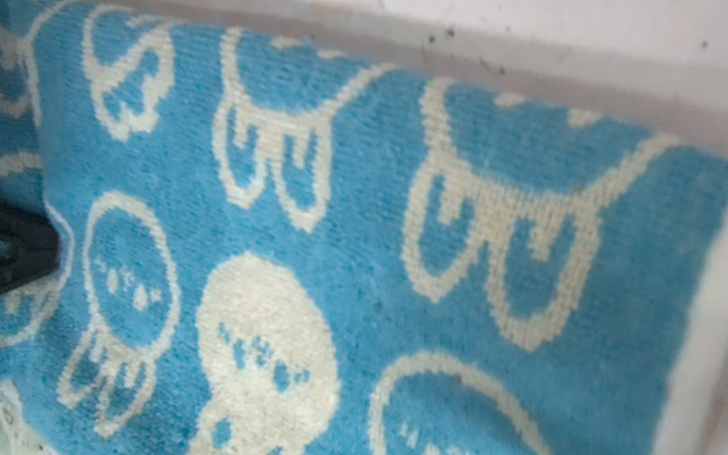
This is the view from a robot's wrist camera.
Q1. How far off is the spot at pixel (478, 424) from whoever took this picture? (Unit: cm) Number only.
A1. 11.5

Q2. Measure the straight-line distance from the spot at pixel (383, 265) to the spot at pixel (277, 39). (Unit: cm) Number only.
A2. 5.6

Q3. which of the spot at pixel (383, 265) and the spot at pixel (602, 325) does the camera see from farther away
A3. spot at pixel (383, 265)

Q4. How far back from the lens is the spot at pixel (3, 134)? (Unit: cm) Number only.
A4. 22.1

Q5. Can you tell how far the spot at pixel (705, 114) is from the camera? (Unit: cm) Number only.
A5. 9.7

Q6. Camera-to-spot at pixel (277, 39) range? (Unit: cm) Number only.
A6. 14.6

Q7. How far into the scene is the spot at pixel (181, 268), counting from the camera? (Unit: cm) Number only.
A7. 17.7

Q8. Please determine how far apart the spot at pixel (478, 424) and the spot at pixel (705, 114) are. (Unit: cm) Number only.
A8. 6.9

